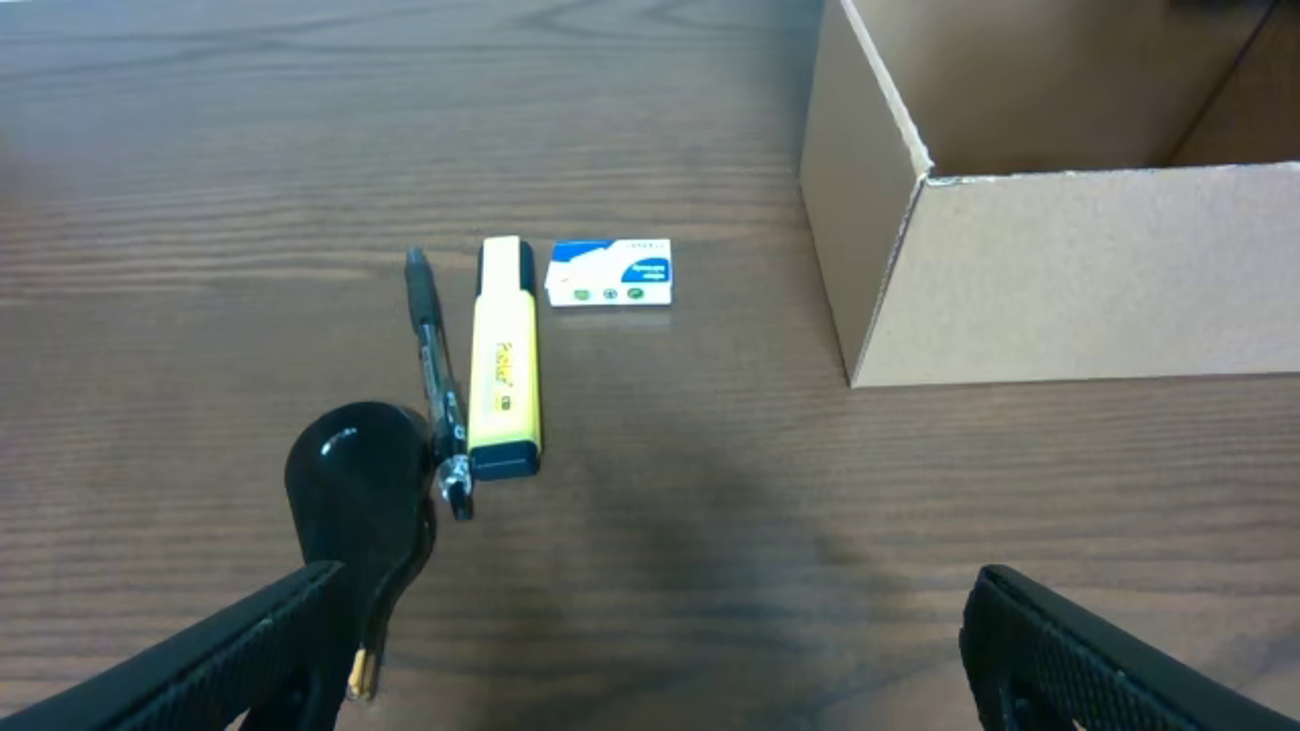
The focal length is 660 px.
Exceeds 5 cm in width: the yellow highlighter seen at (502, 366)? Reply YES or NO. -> NO.
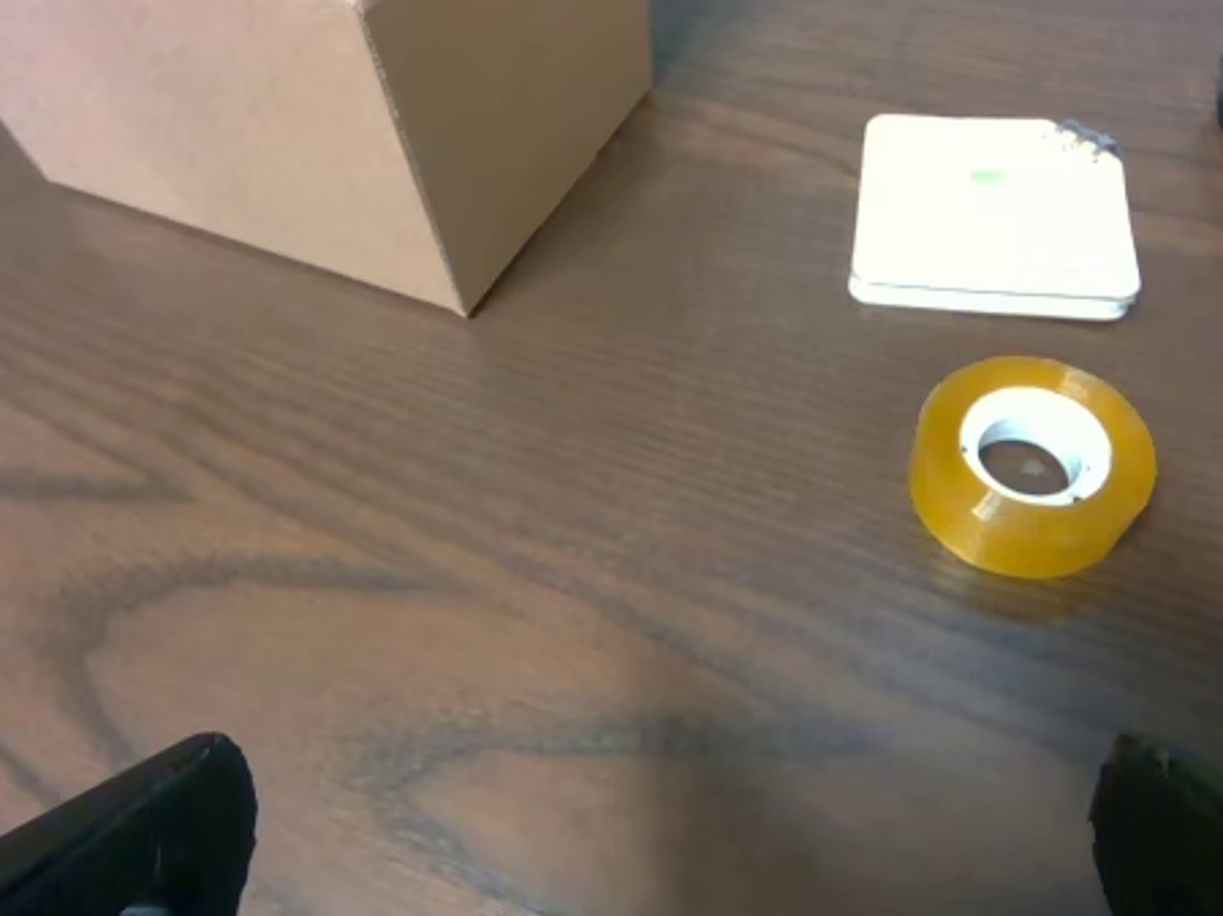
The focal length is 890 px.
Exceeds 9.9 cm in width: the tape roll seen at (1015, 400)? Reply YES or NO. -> NO.
